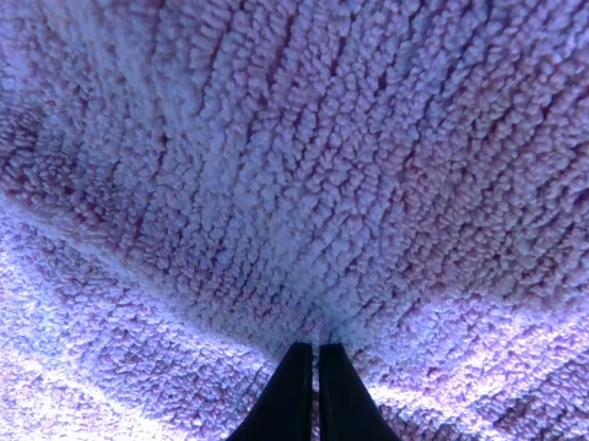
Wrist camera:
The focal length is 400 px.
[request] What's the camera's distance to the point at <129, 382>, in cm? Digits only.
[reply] 10.4
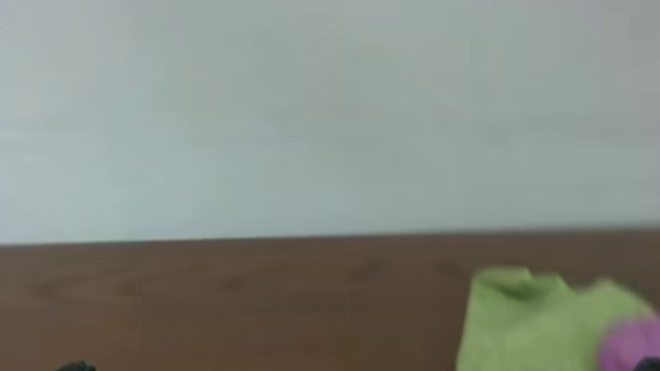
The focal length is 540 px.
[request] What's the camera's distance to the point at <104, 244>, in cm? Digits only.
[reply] 65.8
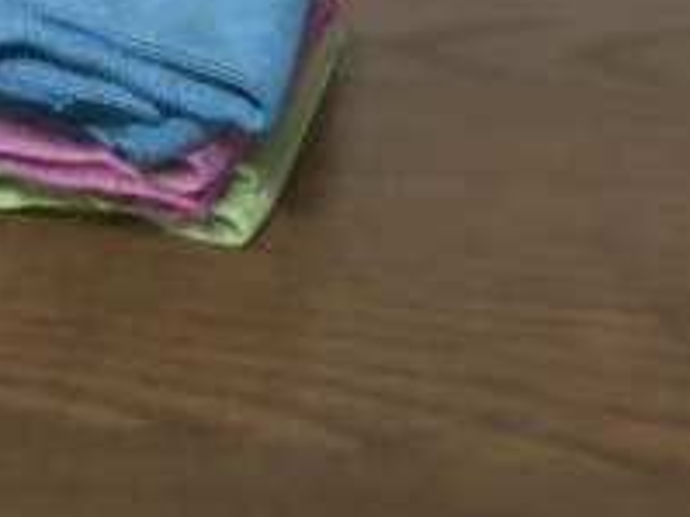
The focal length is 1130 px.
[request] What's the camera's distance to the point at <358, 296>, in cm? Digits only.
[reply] 38.4
